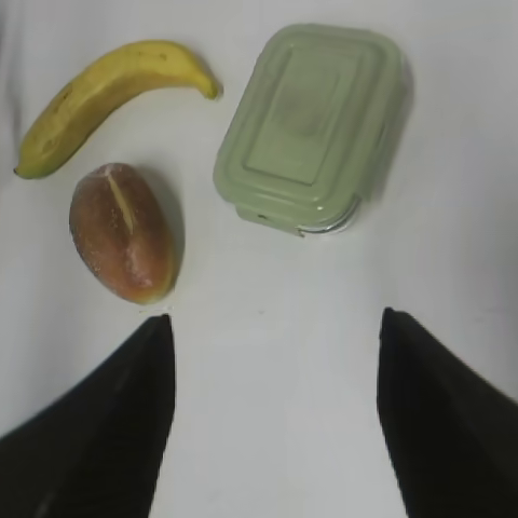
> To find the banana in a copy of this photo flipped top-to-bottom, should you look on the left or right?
Left.
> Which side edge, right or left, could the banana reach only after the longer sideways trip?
Right.
